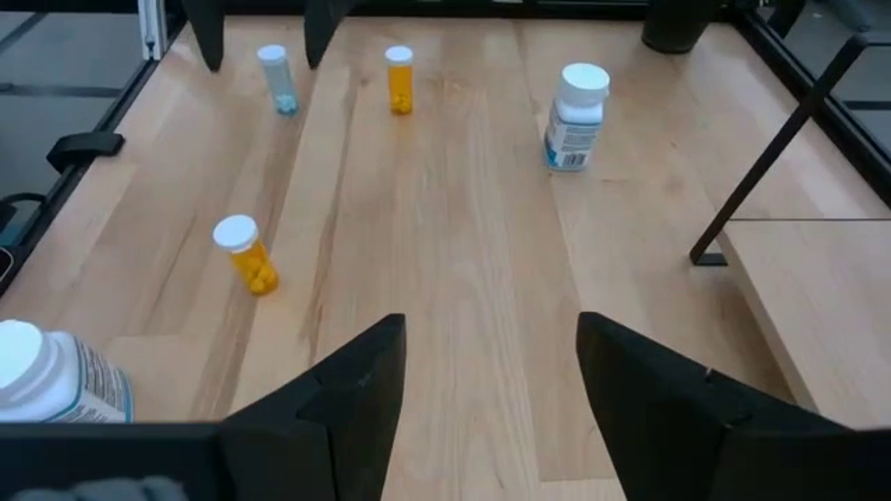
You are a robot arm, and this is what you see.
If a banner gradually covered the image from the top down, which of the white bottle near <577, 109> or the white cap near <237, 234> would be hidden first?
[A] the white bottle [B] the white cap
A
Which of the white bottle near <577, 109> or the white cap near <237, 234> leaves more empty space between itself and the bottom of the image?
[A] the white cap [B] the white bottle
B
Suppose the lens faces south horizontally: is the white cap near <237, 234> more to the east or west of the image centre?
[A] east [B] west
A
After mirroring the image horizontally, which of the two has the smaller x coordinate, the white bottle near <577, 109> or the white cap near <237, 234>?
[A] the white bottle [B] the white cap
A
